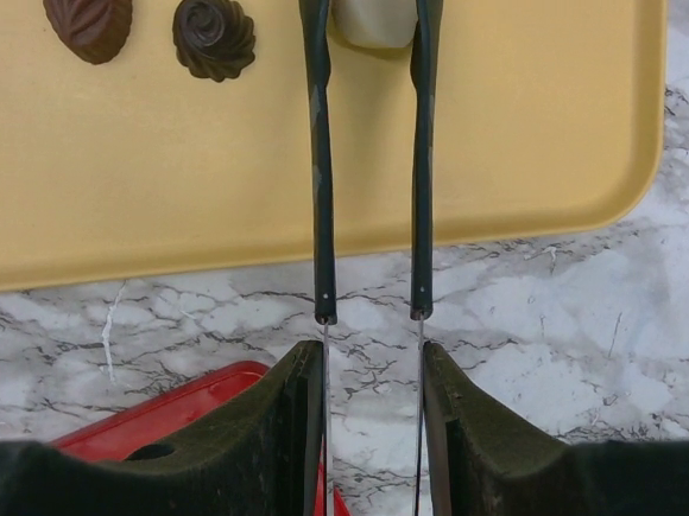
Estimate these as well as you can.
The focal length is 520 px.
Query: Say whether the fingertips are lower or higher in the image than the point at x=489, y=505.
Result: Higher
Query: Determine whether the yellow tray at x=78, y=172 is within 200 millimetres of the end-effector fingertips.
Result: Yes
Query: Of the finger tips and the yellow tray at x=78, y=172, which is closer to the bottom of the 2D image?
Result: The finger tips
